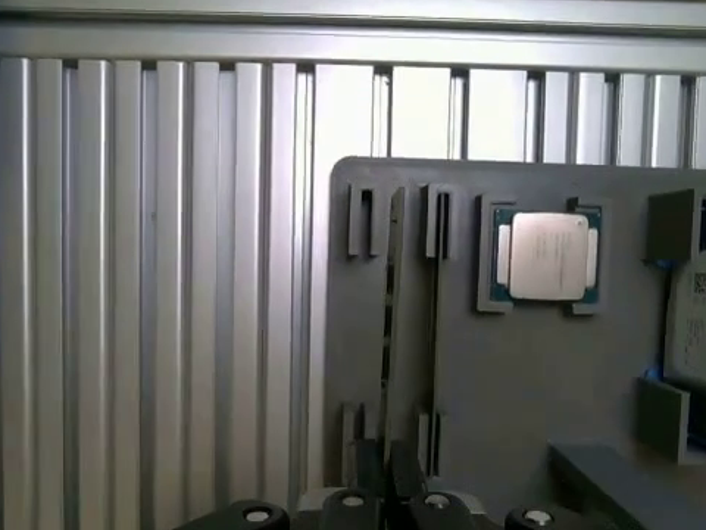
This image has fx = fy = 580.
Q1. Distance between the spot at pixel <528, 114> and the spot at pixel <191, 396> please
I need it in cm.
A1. That's roughly 22.8cm.

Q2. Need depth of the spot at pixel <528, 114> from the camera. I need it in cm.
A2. 30.7cm or so.

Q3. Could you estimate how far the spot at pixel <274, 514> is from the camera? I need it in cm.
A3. Estimated at 9.9cm.

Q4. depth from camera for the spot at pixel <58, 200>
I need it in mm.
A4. I'd estimate 293mm.

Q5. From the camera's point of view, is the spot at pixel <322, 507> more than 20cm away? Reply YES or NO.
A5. NO

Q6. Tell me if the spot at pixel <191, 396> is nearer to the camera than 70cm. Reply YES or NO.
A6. YES

